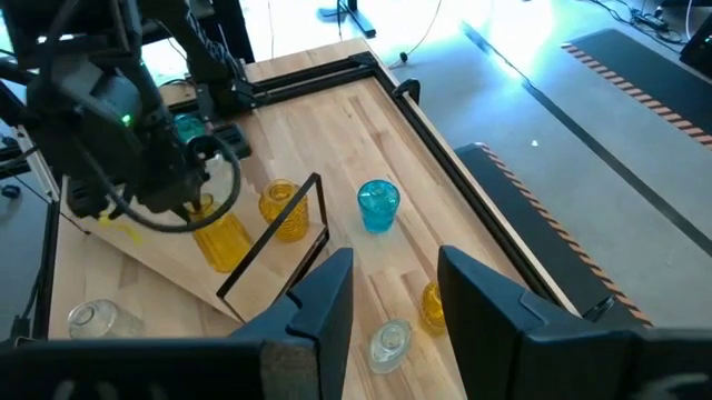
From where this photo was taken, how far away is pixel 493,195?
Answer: about 1.73 m
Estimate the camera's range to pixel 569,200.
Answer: about 1.74 m
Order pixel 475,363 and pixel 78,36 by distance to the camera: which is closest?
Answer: pixel 475,363
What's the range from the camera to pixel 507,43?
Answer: about 2.53 m
